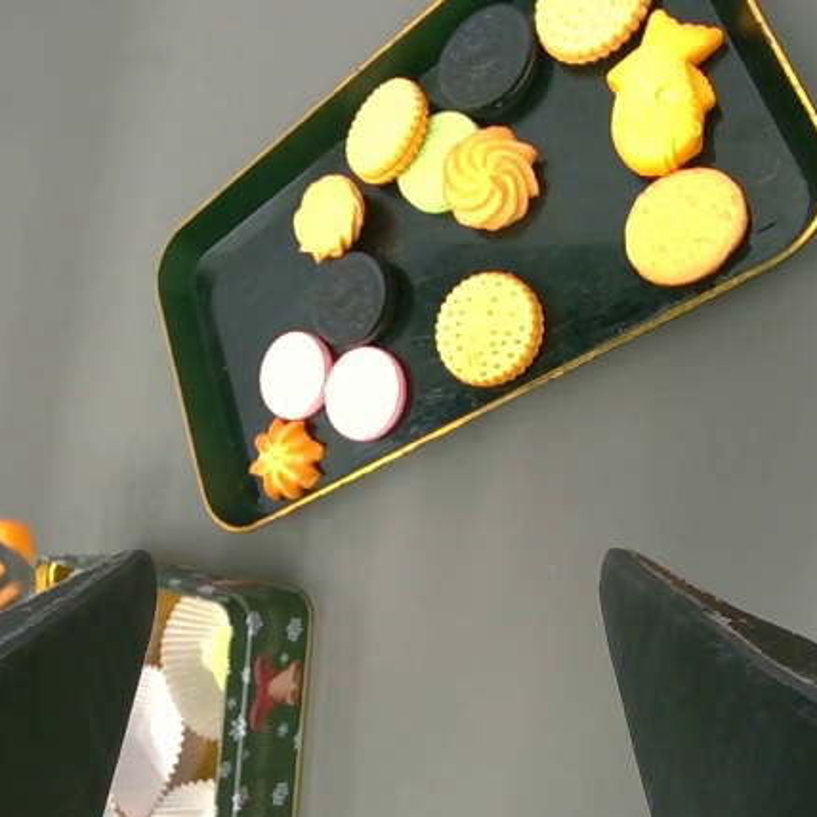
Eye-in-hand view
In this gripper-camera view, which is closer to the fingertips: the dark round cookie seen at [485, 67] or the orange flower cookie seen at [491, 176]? The orange flower cookie
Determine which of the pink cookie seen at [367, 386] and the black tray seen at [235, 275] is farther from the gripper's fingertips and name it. The black tray
